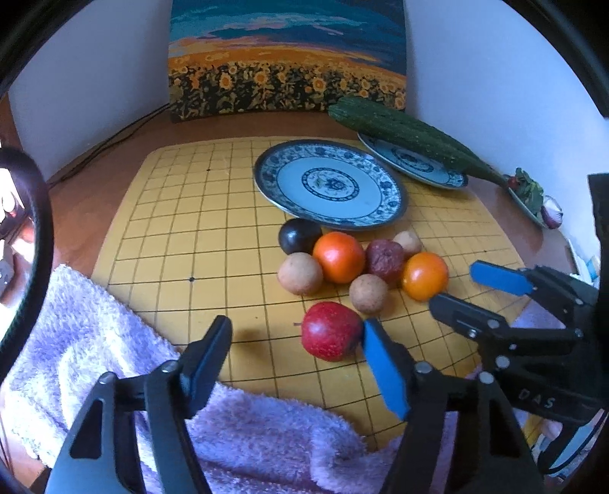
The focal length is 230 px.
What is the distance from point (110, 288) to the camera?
0.13 metres

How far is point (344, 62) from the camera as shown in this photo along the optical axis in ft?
1.09

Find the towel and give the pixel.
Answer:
(94, 341)

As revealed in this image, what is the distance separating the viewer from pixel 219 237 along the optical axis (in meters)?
0.17

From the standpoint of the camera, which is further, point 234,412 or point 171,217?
point 171,217

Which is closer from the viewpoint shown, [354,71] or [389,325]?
[389,325]

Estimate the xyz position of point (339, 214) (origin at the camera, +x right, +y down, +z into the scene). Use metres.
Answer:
(0.038, -0.038, 0.192)

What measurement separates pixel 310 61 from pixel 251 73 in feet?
0.38

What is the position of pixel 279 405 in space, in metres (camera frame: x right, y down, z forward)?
(-0.007, 0.066, 0.090)

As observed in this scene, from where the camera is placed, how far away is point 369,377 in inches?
4.66

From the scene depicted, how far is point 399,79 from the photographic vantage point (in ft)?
1.21

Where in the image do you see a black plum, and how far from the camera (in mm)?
(298, 235), 149 mm

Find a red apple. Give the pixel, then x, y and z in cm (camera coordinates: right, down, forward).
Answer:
(329, 330), at (1.7, 3.4, 10.7)

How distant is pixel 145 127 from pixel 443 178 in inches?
20.15

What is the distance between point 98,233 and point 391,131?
0.35m

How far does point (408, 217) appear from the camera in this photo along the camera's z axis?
0.686ft

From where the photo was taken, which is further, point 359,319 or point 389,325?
point 389,325

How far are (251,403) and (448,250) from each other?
208mm

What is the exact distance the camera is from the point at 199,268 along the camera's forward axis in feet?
0.50

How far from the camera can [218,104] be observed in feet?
1.09
